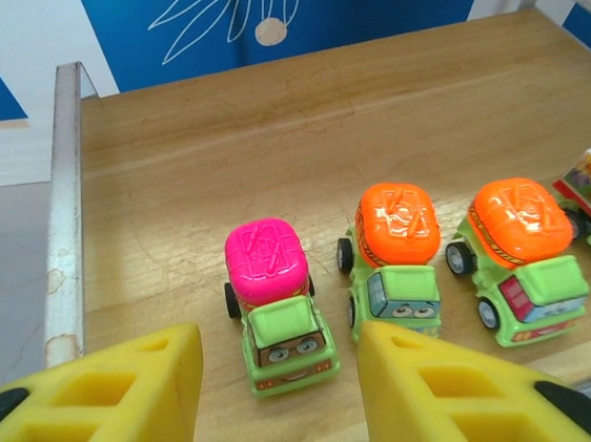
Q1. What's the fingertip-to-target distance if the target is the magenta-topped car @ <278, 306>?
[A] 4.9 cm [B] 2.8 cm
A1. B

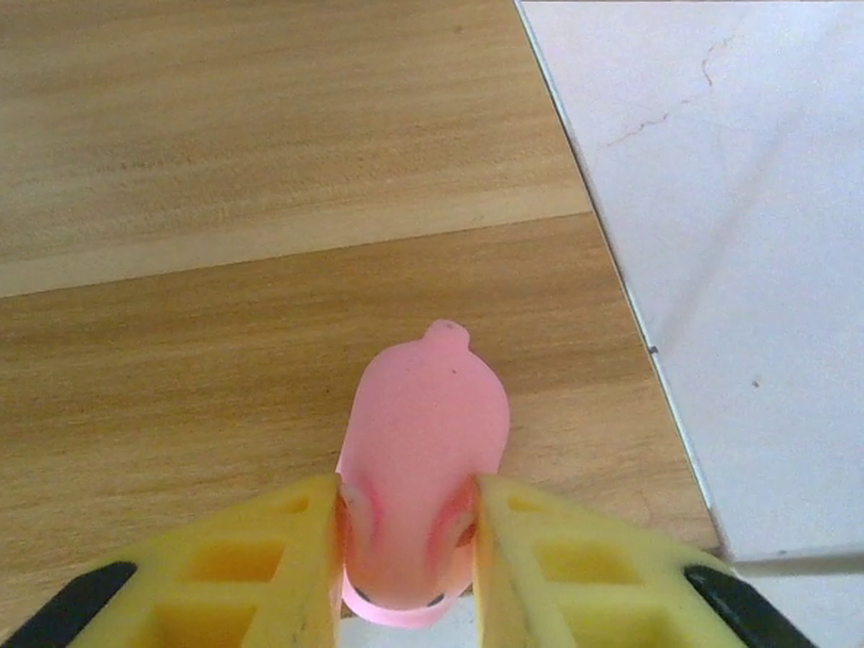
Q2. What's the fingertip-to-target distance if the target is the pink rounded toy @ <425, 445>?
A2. 1.3 cm

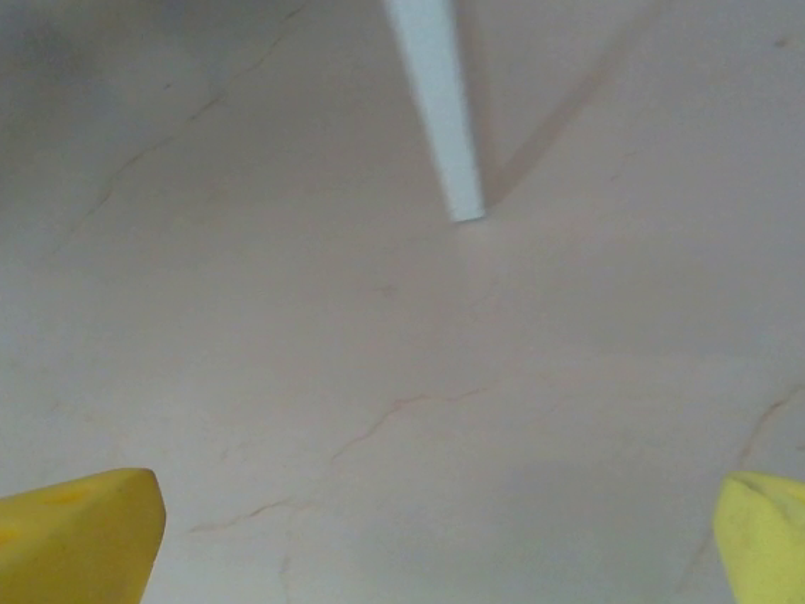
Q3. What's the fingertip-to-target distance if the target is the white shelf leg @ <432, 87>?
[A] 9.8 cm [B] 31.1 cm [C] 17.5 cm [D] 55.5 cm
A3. A

